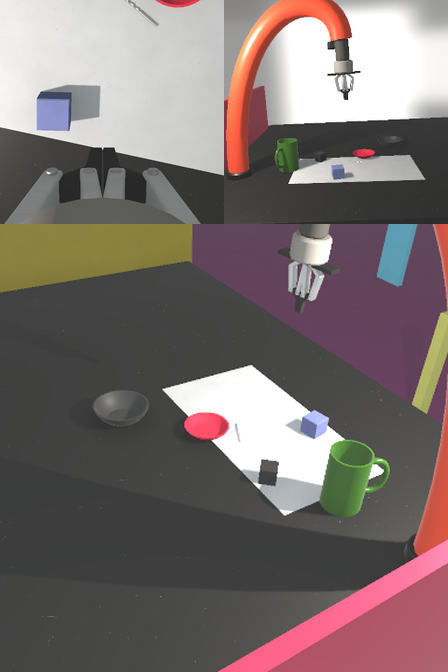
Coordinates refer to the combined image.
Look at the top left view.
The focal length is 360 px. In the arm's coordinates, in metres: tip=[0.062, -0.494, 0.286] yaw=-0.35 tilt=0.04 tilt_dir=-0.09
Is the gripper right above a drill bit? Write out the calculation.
Drill bit: pixel (139, 10)
Where the gripper would land: (95, 71)
Error right in the image ~ 0.050 m
Error up in the image ~ 0.069 m
Image right, in the arm's axes = (cos(yaw), sin(yaw)) = (cos(-0.35), sin(-0.35)) = (0.939, -0.343)
Image up, in the arm's axes = (-sin(yaw), cos(yaw)) = (0.343, 0.939)
Move = error right * image right + error up * image up = 0.050 * (0.939, -0.343) + 0.069 * (0.343, 0.939) = (0.071, 0.048) m
New position = tip + move = (0.062, -0.494) + (0.071, 0.048) = (0.133, -0.446) m
Length of the move = sqrt(0.071**2 + 0.048**2) = 0.086 m
Lined up (within 0.02 m)? 0.086 >= 0.02, so no
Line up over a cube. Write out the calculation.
Cube: pixel (53, 111)
Where the gripper would land: (95, 71)
Error right in the image ~ -0.046 m
Error up in the image ~ -0.037 m
Image right, in the arm's axes = (cos(yaw), sin(yaw)) = (cos(-0.35), sin(-0.35)) = (0.939, -0.343)
Image up, in the arm's axes = (-sin(yaw), cos(yaw)) = (0.343, 0.939)
Move = error right * image right + error up * image up = -0.046 * (0.939, -0.343) + (-0.037) * (0.343, 0.939) = (-0.056, -0.019) m
New position = tip + move = (0.062, -0.494) + (-0.056, -0.019) = (0.006, -0.513) m
Length of the move = sqrt((-0.056)**2 + (-0.019)**2) = 0.059 m
Lined up before the move (within 0.02 m)? 0.059 >= 0.02, so no
